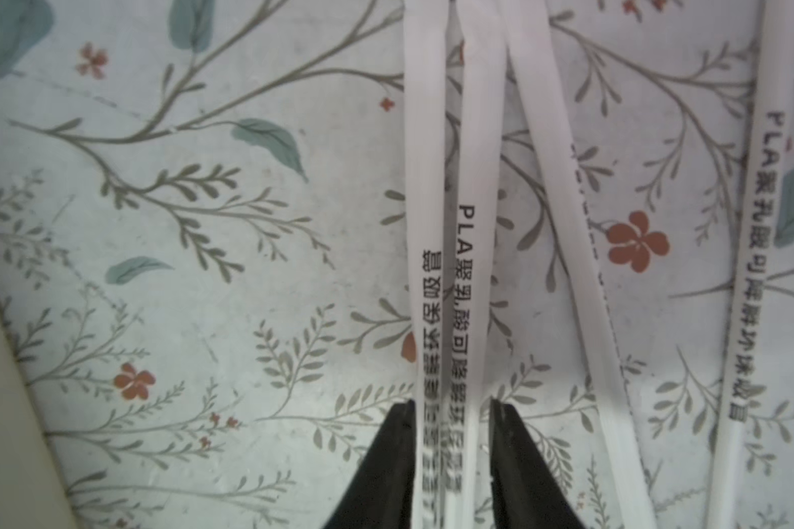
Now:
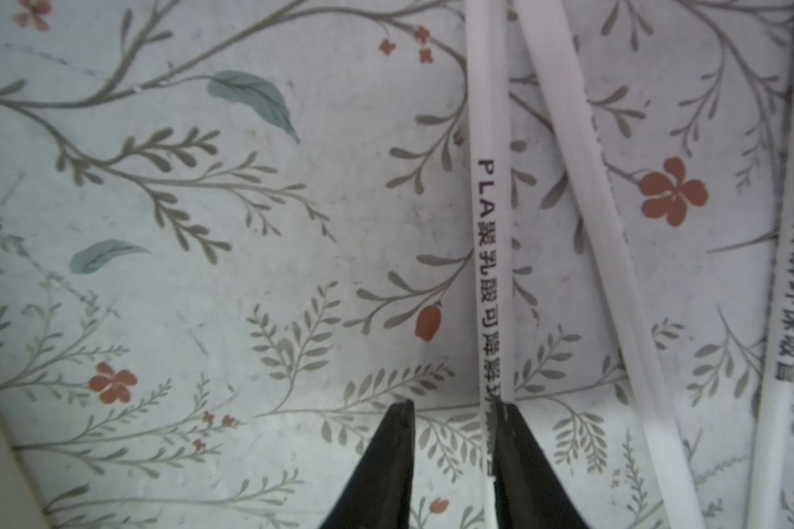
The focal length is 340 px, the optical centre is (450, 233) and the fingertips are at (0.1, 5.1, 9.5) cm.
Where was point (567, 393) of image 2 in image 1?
[537, 418]
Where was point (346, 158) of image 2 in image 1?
[347, 197]
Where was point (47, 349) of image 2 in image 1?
[80, 348]
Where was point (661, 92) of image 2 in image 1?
[628, 153]
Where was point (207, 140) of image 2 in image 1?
[229, 175]
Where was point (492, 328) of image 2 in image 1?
[460, 355]
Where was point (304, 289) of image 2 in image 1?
[305, 309]
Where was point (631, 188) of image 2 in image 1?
[599, 235]
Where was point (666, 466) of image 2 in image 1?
[627, 492]
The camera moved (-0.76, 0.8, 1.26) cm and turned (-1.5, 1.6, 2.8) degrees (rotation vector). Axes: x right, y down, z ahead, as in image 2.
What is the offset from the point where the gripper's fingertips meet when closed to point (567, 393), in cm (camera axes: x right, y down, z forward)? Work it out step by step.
In image 1: (537, 418)
Lens distortion: small
Corrected for the turn = (537, 418) rotated by (1.5, -1.6, -2.8) degrees = (534, 401)
Disparity in x = 534 - 567 = -33 px
Pixels from centre = 534 - 450 = 84 px
Depth = (focal length × move right - pixels from centre × move ahead) / disparity = (340 × (-0.76) - 84 × 1.26) / (-33) = (-258.4 - 105.84) / (-33) = -364.24 / (-33) = 11.0 cm
Right of the camera ≈ 3.8 cm
Down from the camera ≈ 4.9 cm
From the fingertips = (right, down, depth) - fingertips = (3.8, 4.9, 11.0) - (0.1, 5.1, 9.5) = (3.7, -0.2, 1.5) cm
Between the fingers? maybe
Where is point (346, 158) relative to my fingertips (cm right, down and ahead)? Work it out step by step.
In image 1: (347, 197)
Lens distortion: small
Corrected for the turn = (347, 197) rotated by (1.5, -1.6, -2.8) degrees = (334, 193)
Disparity in y = 193 - 158 = 35 px
Pixels from centre = 193 - 233 = -40 px
Depth = (focal length × move down - pixels from centre × move ahead) / disparity = (340 × 0.8 - (-40) × 1.26) / 35 = (272 - (-50.4)) / 35 = 322.4 / 35 = 9.2 cm
Right of the camera = (x - centre x) × depth / focal length = (346 - 450) × 9.2 / 340 = -2.8 cm
Down from the camera = (y - centre y) × depth / focal length = (158 - 233) × 9.2 / 340 = -2.0 cm
From the fingertips = (right, down, depth) - fingertips = (-2.8, -2.0, 9.2) - (0.1, 5.1, 9.5) = (-2.9, -7.1, -0.3) cm
Between the fingers? no
